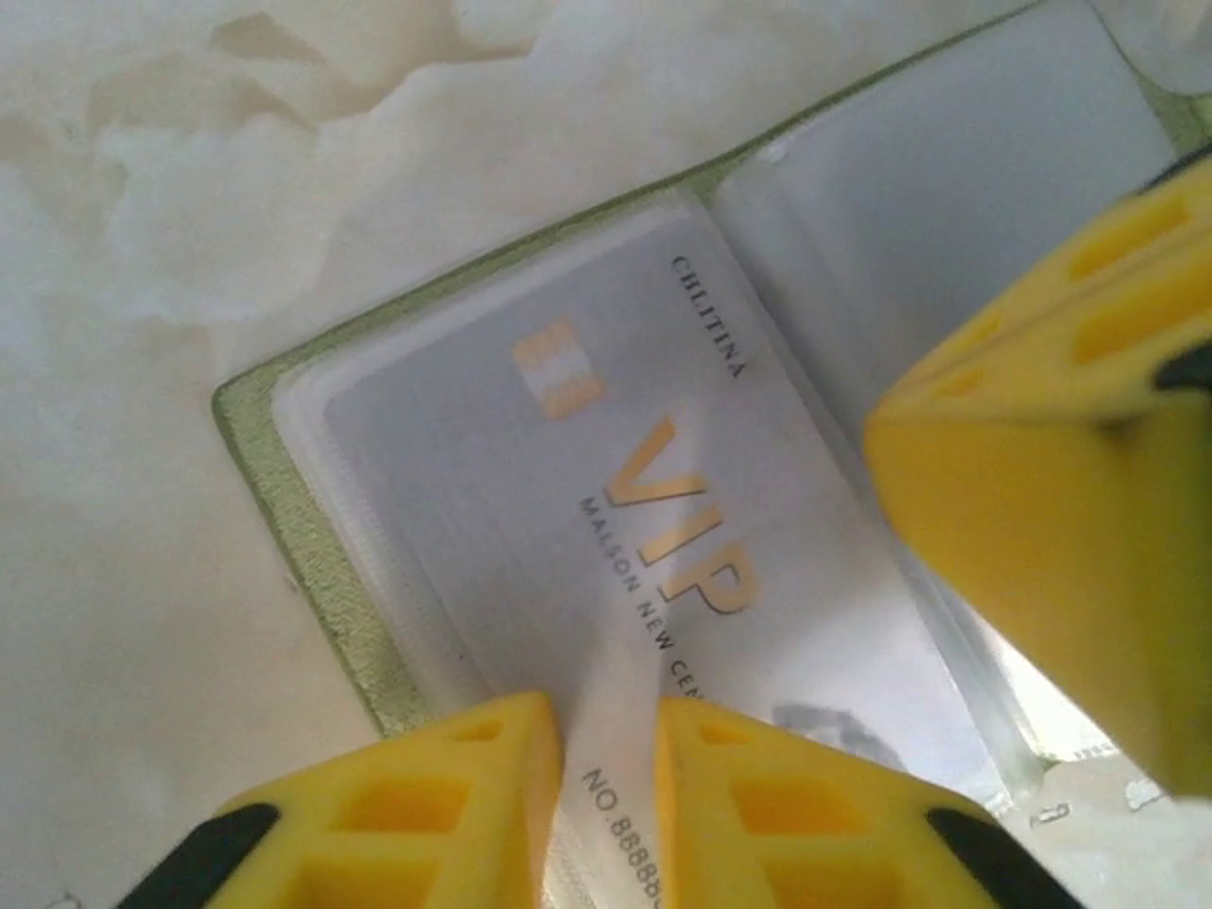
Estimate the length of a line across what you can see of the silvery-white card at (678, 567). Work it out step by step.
Physical span ≈ 5.6 cm
Edges: (477, 675), (842, 481)
Apparent span = √((842 - 477)² + (675 - 481)²) = 413 px
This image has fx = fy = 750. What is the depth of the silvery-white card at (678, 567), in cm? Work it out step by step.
Distance from the camera = focal length × physical span / apparent span = 750 × 5.6 / 413 = 10.2 cm
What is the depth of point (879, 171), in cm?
10.9
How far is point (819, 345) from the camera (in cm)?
10.9
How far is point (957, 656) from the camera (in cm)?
10.4
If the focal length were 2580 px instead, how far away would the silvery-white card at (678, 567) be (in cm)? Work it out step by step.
Distance from the camera = focal length × physical span / apparent span = 2580 × 5.6 / 413 = 35.0 cm
